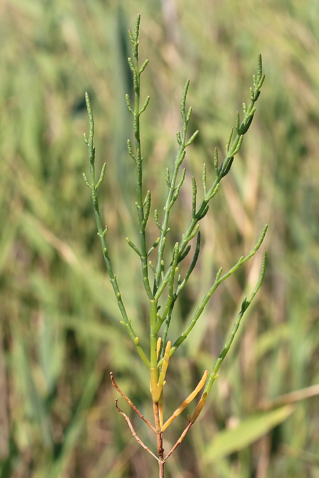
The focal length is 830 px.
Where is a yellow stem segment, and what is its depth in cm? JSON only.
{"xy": [187, 402], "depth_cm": 42.6}
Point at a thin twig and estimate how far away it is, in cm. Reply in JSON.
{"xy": [134, 432], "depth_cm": 42.1}
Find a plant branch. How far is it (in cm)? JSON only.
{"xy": [104, 230], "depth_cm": 41.2}
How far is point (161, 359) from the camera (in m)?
0.43
